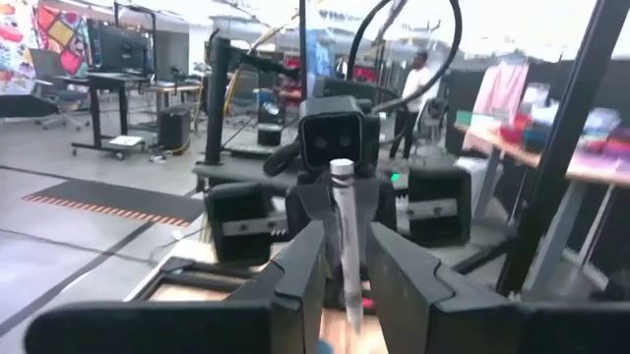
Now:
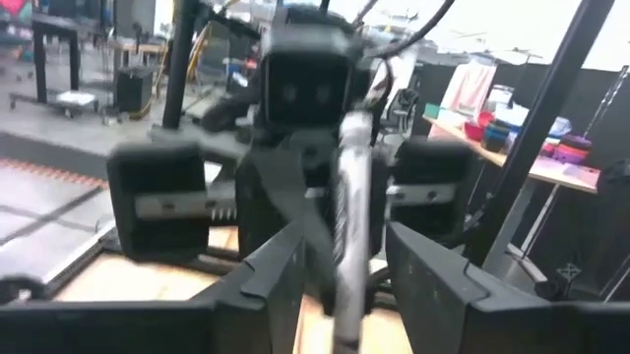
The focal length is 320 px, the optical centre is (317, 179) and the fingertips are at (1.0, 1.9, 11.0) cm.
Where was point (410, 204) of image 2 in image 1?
[421, 217]
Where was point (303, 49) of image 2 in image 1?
[327, 112]
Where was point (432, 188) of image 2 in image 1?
[437, 204]
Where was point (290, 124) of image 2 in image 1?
[323, 164]
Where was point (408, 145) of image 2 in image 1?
[412, 170]
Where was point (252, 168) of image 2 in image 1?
[296, 197]
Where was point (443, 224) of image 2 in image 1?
[456, 233]
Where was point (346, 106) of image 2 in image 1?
[363, 145]
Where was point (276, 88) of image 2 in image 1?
[310, 141]
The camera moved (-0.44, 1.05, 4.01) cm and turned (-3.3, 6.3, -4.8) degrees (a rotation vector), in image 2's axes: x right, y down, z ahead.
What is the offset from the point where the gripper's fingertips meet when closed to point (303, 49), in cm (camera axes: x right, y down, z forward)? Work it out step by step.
Same point in image 1: (327, 112)
Lens distortion: small
With the camera's turn undone = (327, 112) rotated by (3.3, -6.3, 4.8) degrees = (298, 92)
Shift in y = 92 - 49 = 43 px
Pixels from centre = 92 - 179 = -87 px
Depth = (focal length * move down - pixels from centre * move ahead) / shift = (320 * 1.05 - (-87) * 4.01) / 43 = (336 - (-348.87)) / 43 = 684.87 / 43 = 15.9 cm
Right of the camera = (x - centre x) * depth / focal length = (303 - 317) * 15.9 / 320 = -0.7 cm
Down from the camera = (y - centre y) * depth / focal length = (49 - 179) * 15.9 / 320 = -6.5 cm
From the fingertips = (right, down, depth) - fingertips = (-0.7, -6.5, 15.9) - (1.0, 1.9, 11.0) = (-1.7, -8.4, 4.9) cm
Between the fingers? no
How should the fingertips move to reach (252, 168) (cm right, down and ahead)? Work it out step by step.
Same point in image 1: (296, 197)
Lens distortion: small
With the camera's turn undone = (296, 197) rotated by (3.3, -6.3, 4.8) degrees = (260, 175)
Shift in x = 260 - 252 = 8 px, too small to triangulate
Depth by eye ~ 14.5 cm
Right of the camera = (x - centre x) * depth / focal length = (252 - 317) * 14.5 / 320 = -2.9 cm
Down from the camera = (y - centre y) * depth / focal length = (168 - 179) * 14.5 / 320 = -0.5 cm
From the fingertips = (right, down, depth) - fingertips = (-2.9, -0.5, 14.5) - (1.0, 1.9, 11.0) = (-3.9, -2.4, 3.5) cm
Between the fingers? no
